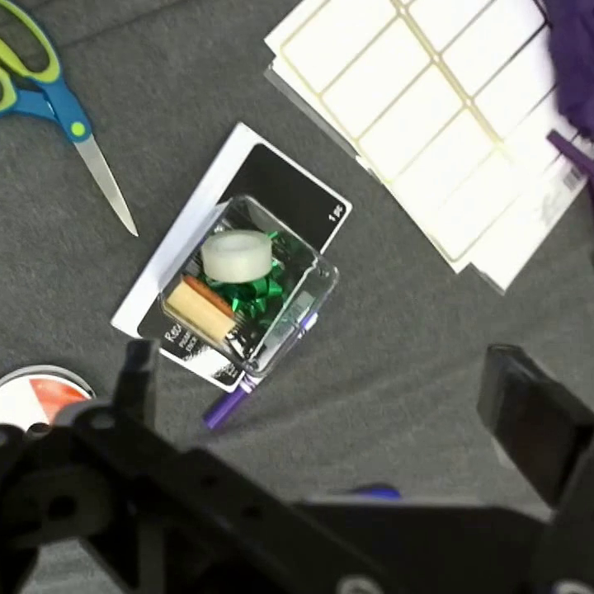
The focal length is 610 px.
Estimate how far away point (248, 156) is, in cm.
49.4
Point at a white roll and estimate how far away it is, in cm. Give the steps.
Location: (237, 250)
Opposite edges: (202, 256), (271, 256)
Size in the image = 271 − 202 = 69 px
Real size ≈ 5.1 cm
Depth = focal length × real size ÷ size in the image = 610 × 5.1 ÷ 69 = 45.1 cm
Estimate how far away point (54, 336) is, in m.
0.50
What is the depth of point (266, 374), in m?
0.53
